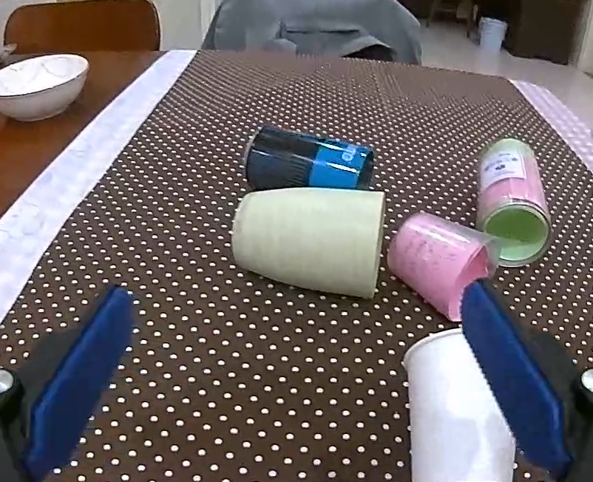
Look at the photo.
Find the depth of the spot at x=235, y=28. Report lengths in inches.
38.0

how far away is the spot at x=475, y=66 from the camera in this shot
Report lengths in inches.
122.2

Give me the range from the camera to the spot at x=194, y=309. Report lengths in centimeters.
32.9

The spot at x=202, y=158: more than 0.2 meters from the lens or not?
Yes

